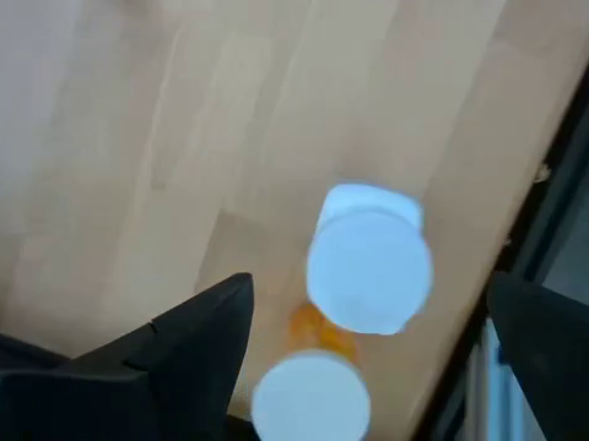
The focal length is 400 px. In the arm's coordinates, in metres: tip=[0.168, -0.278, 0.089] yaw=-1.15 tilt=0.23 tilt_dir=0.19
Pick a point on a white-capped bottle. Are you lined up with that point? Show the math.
White-capped bottle: at (369, 272)
Where the gripper would land: (360, 280)
Gap right in the picture ≈ 0.003 m
Gap up in the picture ≈ 0.003 m
Picture right, in the arm's axes = (cos(yaw), sin(yaw)) = (cos(-1.15), sin(-1.15)) = (0.408, -0.913)
Picture up, in the arm's axes = (-sin(yaw), cos(yaw)) = (0.913, 0.408)
Move = gap right · picture right + gap up · picture up = 0.003 · (0.408, -0.913) + 0.003 · (0.913, 0.408) = (0.004, -0.002) m
Target = tip + move = (0.168, -0.278) + (0.004, -0.002) = (0.172, -0.280) m
Length of the move = √(0.004² + (-0.002)²) = 0.004 m
Lined up (within 0.02 m)? 0.004 < 0.02, so yes
